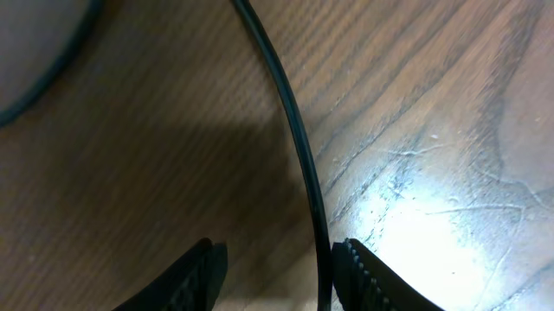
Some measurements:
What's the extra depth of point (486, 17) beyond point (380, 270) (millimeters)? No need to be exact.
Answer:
32
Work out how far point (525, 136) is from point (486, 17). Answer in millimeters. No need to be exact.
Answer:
47
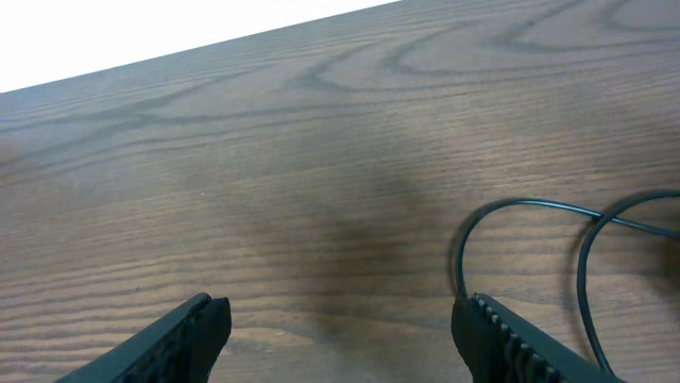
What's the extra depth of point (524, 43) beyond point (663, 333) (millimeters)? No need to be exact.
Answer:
128
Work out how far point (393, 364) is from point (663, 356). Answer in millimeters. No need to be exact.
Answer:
152
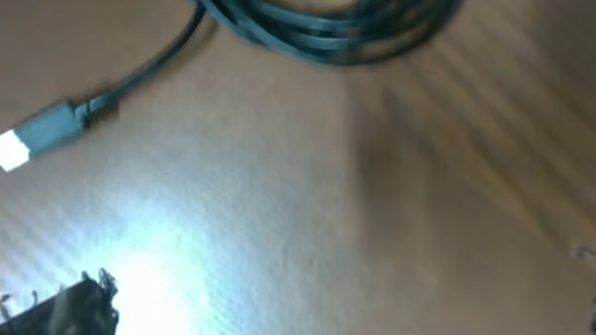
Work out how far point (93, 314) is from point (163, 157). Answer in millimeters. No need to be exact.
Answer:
136
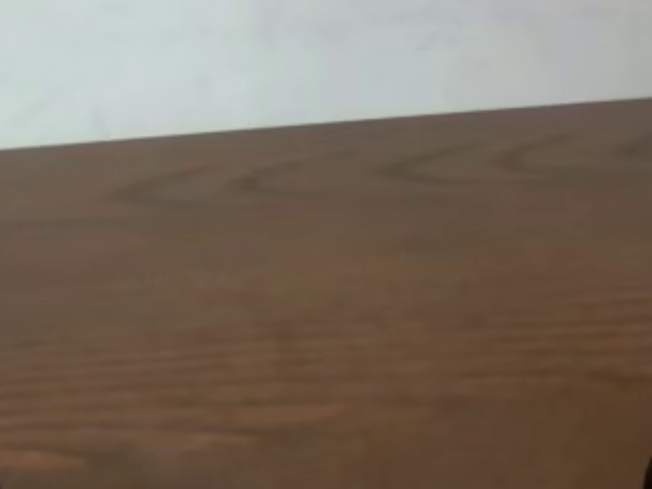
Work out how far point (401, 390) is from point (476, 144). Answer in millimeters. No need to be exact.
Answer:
297
